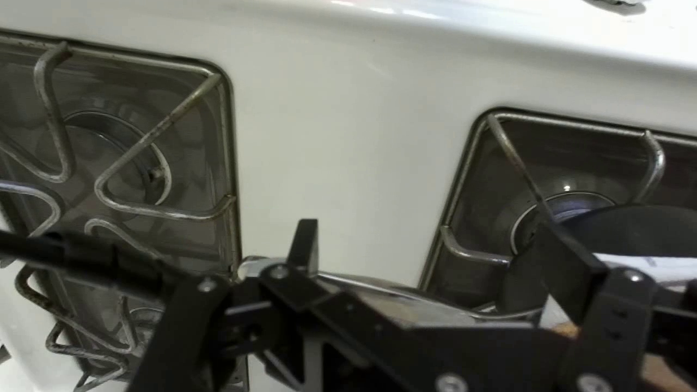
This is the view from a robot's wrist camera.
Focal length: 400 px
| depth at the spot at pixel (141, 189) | 13.5 in |
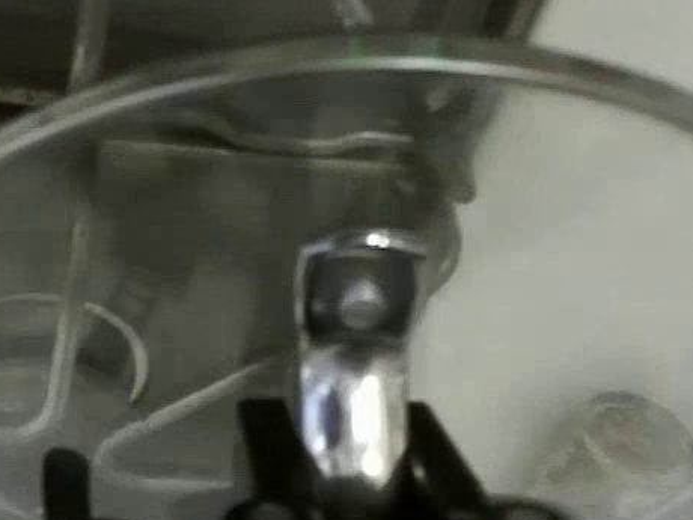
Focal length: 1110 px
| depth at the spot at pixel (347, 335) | 6.3 in |
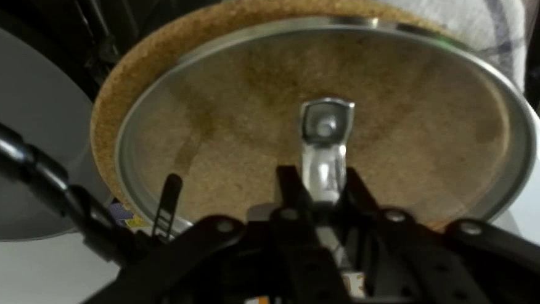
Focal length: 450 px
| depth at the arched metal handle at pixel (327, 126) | 6.0 in |
